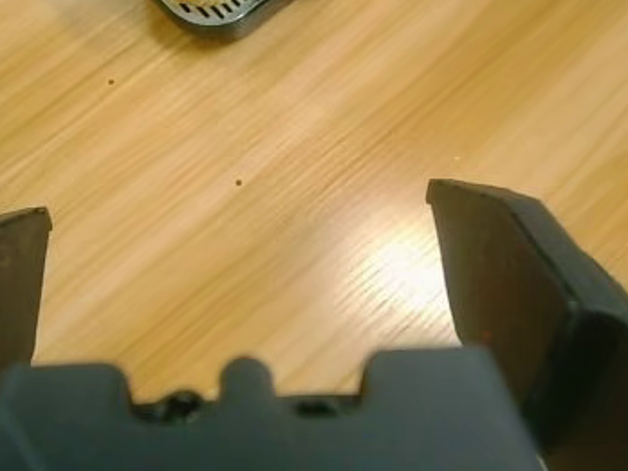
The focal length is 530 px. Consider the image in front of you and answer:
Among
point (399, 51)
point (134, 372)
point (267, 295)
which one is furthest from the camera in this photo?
point (399, 51)

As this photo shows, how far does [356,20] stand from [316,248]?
0.148m

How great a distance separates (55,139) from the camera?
29.1 cm

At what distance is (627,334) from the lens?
0.253 ft

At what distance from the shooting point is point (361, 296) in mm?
302

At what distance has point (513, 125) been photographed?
34.5 centimetres

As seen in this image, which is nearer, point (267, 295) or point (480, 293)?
point (480, 293)

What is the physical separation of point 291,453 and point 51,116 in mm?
301

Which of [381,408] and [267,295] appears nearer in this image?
[381,408]

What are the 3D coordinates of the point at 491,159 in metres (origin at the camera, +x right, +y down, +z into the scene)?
(0.103, -0.044, 0.337)

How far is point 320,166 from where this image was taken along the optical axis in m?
0.316

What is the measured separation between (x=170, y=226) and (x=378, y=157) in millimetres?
128

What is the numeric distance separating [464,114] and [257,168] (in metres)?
0.130

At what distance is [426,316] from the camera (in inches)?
12.06

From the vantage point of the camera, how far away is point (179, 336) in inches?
10.96

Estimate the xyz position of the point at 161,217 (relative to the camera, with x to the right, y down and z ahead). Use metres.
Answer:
(-0.085, -0.010, 0.292)

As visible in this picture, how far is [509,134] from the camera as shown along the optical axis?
343 mm

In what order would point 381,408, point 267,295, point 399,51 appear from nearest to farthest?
point 381,408
point 267,295
point 399,51

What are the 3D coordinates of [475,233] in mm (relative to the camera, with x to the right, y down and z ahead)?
(30, 0, 109)

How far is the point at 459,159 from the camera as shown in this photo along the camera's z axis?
33.3 cm

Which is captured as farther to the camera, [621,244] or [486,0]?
[486,0]

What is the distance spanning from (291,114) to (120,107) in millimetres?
101

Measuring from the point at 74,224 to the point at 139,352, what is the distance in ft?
0.263
